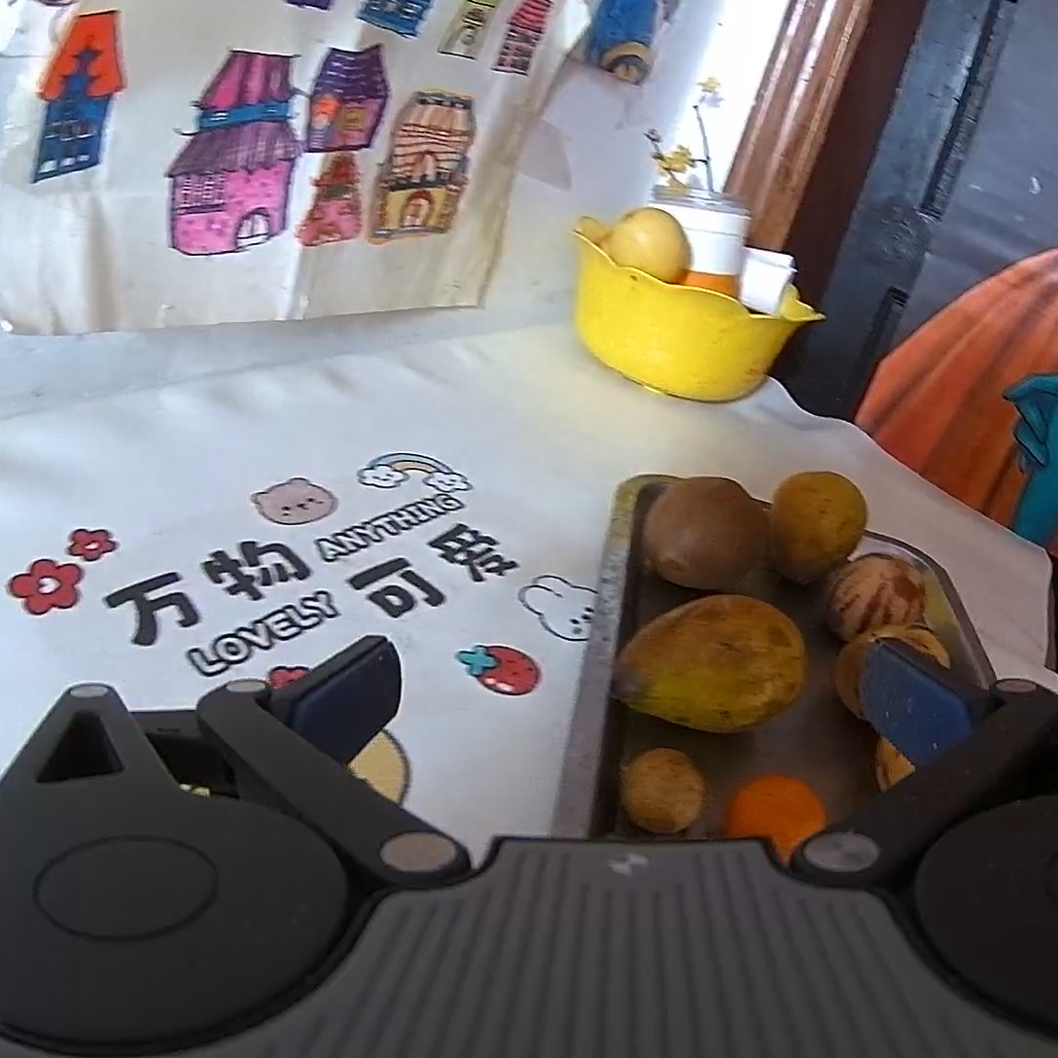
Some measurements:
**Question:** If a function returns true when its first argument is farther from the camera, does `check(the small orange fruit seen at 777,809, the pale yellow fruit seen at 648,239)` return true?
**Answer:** no

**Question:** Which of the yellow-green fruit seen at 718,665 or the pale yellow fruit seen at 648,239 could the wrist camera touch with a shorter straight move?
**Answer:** the yellow-green fruit

